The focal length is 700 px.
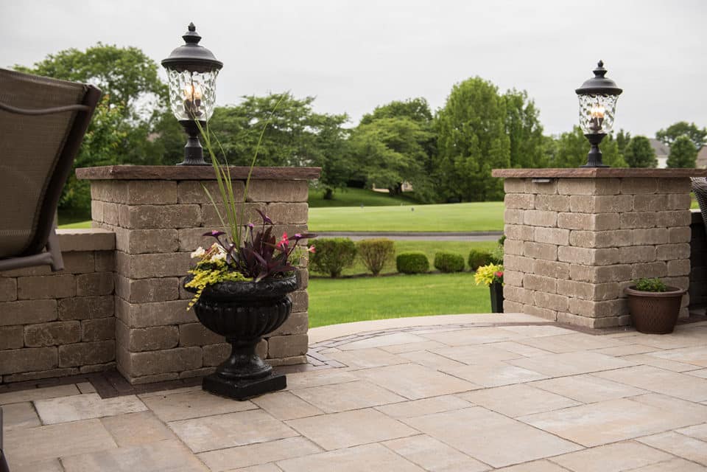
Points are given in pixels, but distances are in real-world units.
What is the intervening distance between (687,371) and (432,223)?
18760 millimetres

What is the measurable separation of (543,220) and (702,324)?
1637 mm

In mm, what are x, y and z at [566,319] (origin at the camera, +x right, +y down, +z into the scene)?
(1847, 724, 6062)

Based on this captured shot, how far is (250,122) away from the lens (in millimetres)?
41938

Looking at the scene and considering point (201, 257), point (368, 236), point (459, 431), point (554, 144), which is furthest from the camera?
point (554, 144)

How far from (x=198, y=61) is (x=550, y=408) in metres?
2.89

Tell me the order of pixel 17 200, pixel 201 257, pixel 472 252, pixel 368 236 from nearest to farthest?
pixel 17 200 < pixel 201 257 < pixel 472 252 < pixel 368 236

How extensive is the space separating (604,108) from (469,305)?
15.0ft

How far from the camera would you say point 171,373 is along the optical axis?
426 cm

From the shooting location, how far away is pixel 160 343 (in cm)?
421

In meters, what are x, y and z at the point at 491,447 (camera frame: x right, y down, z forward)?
(0.62, 0.94, 3.13)

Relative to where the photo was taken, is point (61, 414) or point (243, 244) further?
point (243, 244)

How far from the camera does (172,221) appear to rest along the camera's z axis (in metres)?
4.19

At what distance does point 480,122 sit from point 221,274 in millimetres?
46705

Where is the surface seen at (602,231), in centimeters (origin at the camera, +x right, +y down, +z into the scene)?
(204, -4, 575)

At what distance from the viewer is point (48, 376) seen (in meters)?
4.26

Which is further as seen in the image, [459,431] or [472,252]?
[472,252]

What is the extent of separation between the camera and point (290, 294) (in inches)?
184

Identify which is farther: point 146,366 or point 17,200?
point 146,366

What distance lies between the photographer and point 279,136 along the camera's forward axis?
137 ft

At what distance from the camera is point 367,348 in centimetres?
507

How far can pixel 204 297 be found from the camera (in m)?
3.89

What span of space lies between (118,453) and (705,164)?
265 feet
